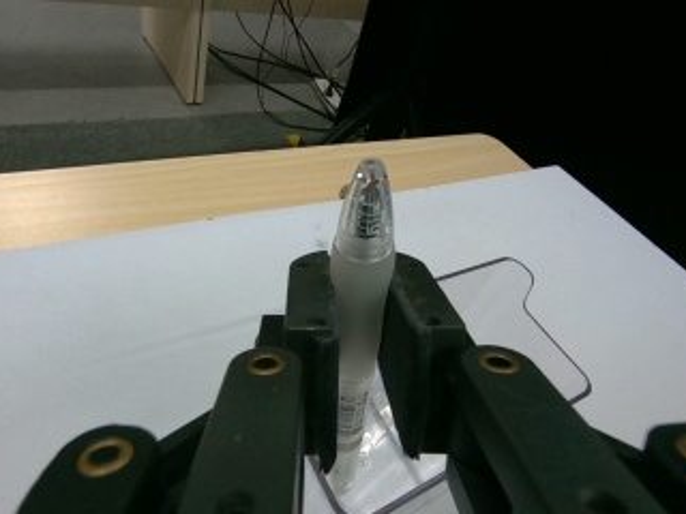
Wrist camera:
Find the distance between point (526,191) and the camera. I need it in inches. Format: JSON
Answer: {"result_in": 18.4}
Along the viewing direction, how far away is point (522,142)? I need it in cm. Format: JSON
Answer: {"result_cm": 110.5}
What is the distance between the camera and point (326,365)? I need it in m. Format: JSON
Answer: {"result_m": 0.076}
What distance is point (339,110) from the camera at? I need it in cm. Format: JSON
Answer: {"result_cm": 150.9}
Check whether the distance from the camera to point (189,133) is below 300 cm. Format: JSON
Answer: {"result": true}
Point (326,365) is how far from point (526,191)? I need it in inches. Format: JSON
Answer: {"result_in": 17.2}
